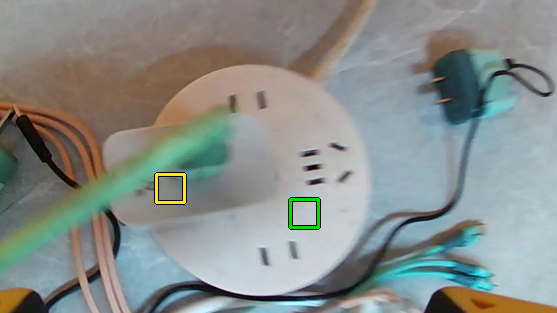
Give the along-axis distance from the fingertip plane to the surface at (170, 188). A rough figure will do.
5 cm
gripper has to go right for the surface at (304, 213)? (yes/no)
Yes
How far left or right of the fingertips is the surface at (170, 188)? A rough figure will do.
1 cm left
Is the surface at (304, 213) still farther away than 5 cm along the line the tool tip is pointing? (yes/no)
Yes
